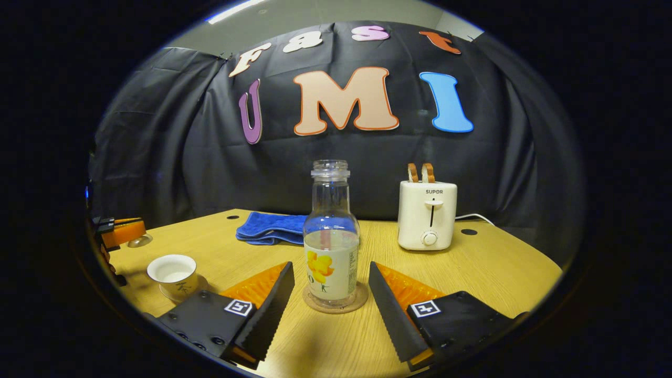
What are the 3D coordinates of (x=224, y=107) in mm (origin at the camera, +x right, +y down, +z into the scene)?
(-476, -411, 506)

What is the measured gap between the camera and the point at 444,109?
41.3 cm

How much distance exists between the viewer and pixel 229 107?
517 millimetres

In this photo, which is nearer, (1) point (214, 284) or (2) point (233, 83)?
(1) point (214, 284)

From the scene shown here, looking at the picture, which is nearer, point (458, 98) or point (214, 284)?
point (214, 284)

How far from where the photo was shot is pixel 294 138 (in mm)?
557

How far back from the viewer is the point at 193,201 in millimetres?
519

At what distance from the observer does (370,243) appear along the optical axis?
0.37 metres

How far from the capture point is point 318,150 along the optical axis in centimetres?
54.6

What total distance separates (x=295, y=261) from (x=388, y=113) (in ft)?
1.73

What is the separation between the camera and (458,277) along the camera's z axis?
7.39 inches

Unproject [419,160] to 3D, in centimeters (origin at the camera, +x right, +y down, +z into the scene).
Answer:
(25.8, -11.8, 47.3)

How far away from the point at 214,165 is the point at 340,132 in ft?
1.71

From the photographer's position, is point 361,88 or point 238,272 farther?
point 361,88

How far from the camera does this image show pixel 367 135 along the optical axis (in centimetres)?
49.8

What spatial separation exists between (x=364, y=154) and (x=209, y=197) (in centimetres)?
64.6

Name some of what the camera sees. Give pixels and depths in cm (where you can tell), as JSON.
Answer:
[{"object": "white toaster", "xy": [426, 215], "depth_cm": 28.7}, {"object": "teacup", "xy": [172, 273]}, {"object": "clear water bottle", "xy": [331, 236]}, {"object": "lid", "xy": [139, 241]}, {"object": "round coaster", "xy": [331, 306], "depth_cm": 15.8}]

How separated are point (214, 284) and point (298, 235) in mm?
218
